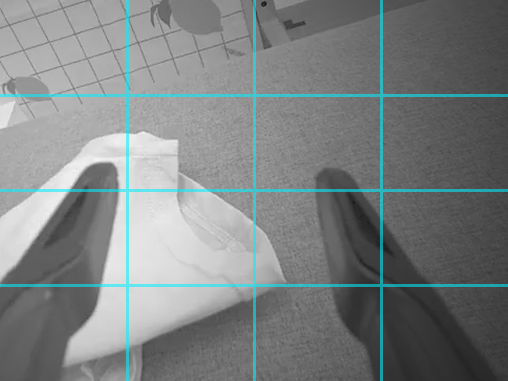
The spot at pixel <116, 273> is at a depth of 8.9 in.
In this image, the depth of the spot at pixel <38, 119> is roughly 16.6 in.
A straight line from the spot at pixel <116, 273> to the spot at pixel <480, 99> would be 8.6 in long.
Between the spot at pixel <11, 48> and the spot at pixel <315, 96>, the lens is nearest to the spot at pixel <315, 96>.
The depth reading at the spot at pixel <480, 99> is 11.9 in.
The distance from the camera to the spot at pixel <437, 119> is 11.6 in.
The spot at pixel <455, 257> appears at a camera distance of 9.1 in.
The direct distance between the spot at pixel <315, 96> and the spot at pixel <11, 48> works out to 28.0 in.
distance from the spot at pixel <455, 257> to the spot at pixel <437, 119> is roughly 3.7 in
